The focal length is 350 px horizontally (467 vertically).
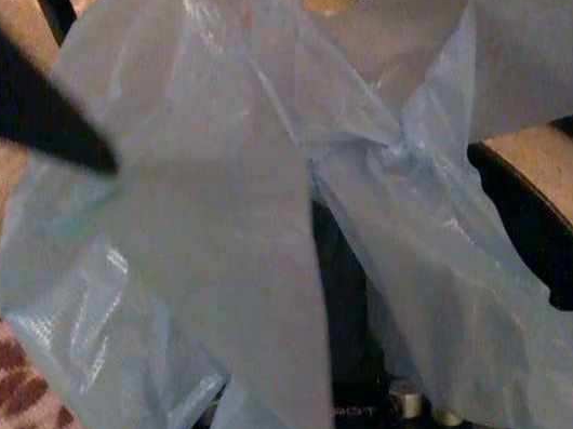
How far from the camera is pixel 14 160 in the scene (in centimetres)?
42.4

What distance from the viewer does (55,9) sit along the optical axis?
26.6 cm

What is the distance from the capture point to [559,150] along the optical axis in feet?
2.26

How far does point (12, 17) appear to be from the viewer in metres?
0.51

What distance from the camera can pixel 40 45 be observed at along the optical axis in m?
0.50
